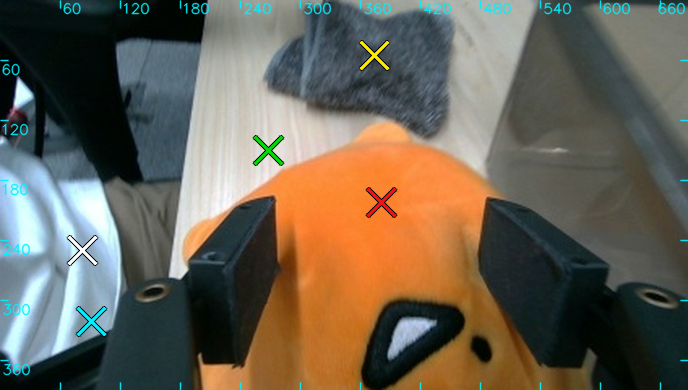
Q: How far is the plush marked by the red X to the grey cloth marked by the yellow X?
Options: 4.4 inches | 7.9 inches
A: 7.9 inches
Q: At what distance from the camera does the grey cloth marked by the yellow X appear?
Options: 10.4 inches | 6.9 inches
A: 10.4 inches
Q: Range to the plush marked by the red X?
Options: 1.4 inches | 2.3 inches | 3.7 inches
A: 3.7 inches
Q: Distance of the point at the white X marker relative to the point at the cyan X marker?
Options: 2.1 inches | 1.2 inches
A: 2.1 inches
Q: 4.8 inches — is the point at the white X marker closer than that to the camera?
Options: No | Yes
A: No
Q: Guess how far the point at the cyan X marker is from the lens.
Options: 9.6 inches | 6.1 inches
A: 9.6 inches
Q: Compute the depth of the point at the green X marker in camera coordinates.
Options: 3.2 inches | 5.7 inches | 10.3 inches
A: 10.3 inches
